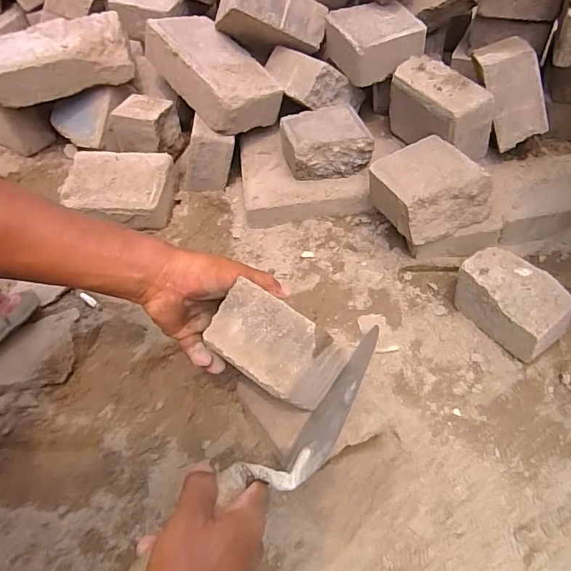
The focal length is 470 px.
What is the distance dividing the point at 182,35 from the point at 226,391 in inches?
19.61

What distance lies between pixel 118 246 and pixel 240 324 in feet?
0.380

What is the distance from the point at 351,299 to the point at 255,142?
28.4 cm

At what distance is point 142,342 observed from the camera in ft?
1.870

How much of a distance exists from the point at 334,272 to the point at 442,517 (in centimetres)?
29.8

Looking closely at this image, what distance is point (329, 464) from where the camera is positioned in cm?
48.1

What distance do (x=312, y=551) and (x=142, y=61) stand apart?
0.741m

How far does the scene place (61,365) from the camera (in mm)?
543

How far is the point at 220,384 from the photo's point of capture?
1.772 ft

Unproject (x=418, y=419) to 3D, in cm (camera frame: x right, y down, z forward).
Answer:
(14.0, 13.8, 49.6)

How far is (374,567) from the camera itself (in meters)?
0.426

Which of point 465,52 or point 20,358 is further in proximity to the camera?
point 465,52

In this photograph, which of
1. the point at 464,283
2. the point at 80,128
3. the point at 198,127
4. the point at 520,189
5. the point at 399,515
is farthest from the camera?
the point at 80,128

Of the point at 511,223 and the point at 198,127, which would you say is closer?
the point at 511,223

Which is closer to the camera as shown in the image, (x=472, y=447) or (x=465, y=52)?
(x=472, y=447)

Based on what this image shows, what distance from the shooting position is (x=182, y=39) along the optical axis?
65.1cm

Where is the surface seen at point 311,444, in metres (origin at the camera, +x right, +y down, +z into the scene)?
(0.022, 0.130, 0.399)

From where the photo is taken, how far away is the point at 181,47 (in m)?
0.636

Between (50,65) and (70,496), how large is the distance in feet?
1.827

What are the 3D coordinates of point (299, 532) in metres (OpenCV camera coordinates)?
(0.014, 0.224, 0.446)

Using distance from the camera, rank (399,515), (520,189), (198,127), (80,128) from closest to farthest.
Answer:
(399,515) < (520,189) < (198,127) < (80,128)

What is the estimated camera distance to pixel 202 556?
298 mm

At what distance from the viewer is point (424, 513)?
0.443 m
